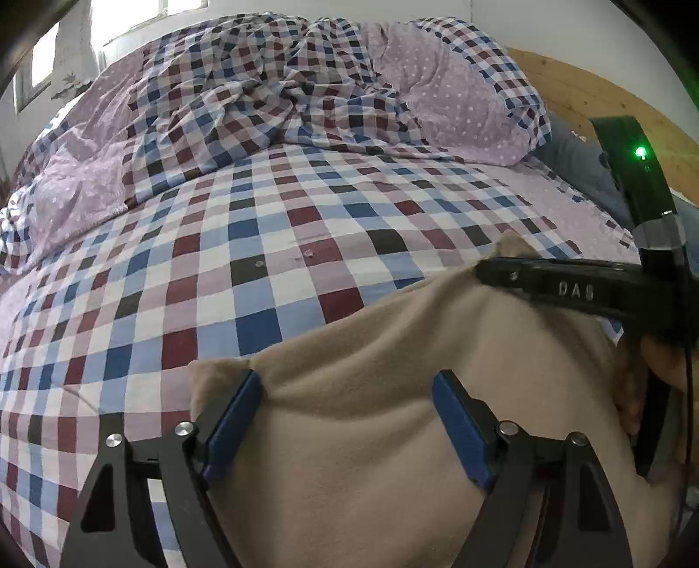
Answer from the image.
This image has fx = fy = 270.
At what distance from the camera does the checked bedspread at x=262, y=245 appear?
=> 0.190 m
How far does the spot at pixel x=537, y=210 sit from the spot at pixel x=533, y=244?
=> 0.107 m
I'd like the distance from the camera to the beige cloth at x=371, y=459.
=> 0.094 m
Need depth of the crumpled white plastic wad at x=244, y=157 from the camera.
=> The camera can't see the crumpled white plastic wad from here.
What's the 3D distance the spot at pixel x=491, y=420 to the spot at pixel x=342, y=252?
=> 0.143 m
